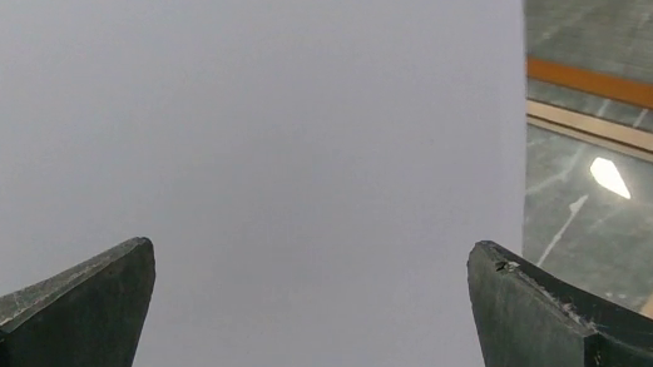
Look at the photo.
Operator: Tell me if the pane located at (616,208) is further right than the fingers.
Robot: yes
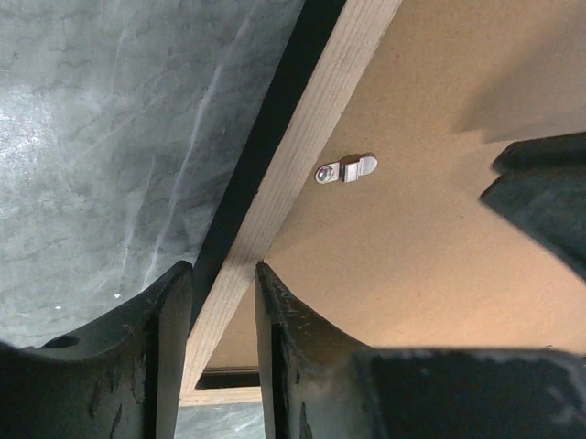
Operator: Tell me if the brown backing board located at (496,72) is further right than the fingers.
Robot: yes
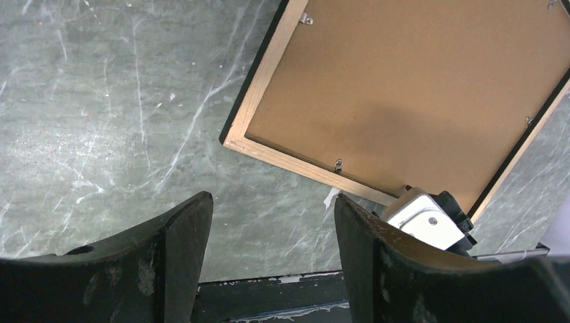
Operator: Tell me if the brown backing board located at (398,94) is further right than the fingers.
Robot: yes
